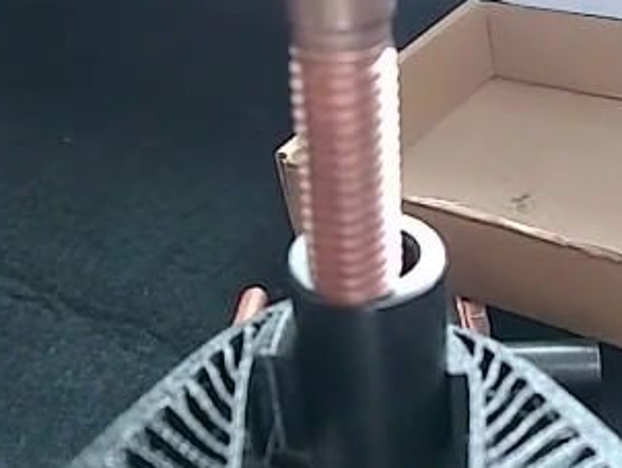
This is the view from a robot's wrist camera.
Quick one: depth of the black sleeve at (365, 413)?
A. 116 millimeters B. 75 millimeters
A
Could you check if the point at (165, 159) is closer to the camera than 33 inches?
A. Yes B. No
A
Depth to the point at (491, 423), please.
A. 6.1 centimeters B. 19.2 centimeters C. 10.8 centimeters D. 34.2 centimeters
C
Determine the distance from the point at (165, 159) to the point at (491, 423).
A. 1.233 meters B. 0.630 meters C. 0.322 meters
C
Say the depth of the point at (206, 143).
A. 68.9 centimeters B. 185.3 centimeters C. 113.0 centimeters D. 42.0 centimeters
D
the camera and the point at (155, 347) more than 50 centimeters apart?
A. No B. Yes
A
